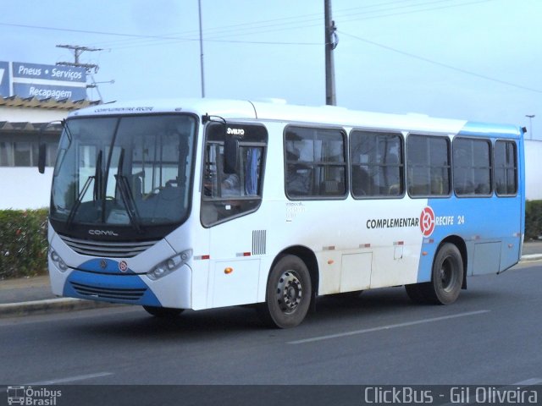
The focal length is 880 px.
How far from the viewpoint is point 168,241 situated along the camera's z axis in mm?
10305

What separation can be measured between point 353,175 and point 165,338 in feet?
12.3

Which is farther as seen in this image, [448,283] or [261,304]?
[448,283]

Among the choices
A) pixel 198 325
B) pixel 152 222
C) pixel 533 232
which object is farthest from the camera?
pixel 533 232

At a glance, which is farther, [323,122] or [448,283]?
[448,283]

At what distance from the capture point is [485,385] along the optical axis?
831 cm

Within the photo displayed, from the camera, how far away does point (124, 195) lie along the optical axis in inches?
420

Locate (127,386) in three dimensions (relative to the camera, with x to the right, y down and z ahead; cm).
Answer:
(-134, 171, 819)

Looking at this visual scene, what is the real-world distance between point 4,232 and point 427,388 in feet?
33.8

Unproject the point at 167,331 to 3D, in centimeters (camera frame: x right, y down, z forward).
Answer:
(-139, 171, 1170)

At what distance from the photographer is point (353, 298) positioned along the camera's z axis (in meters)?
15.8

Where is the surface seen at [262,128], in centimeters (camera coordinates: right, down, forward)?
(-10, -97, 1143)

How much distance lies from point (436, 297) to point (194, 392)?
746 centimetres

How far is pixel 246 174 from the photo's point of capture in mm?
11195

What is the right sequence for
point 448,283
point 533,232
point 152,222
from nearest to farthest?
point 152,222 → point 448,283 → point 533,232

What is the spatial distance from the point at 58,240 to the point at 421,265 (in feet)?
19.3

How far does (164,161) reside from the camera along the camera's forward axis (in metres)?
10.6

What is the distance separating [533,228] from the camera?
30344 mm

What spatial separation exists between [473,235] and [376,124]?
317 cm

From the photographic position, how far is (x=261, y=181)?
37.2 ft

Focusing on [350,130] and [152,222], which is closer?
[152,222]

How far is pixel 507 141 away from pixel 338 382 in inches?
358

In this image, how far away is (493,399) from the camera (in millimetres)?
7695
